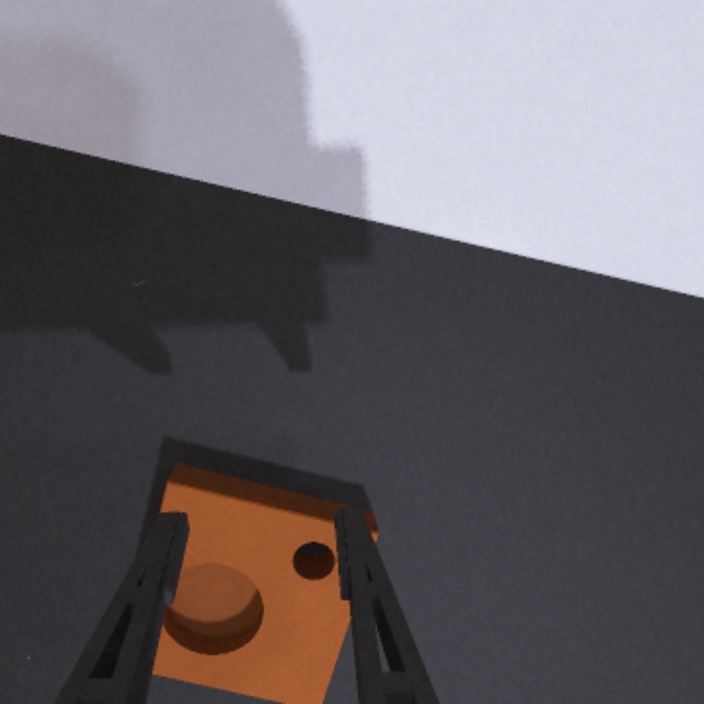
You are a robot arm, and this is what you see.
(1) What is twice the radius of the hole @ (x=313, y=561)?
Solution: 0.012 m.
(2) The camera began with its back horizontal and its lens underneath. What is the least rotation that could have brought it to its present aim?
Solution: 13°.
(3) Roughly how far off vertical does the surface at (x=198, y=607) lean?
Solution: 90°.
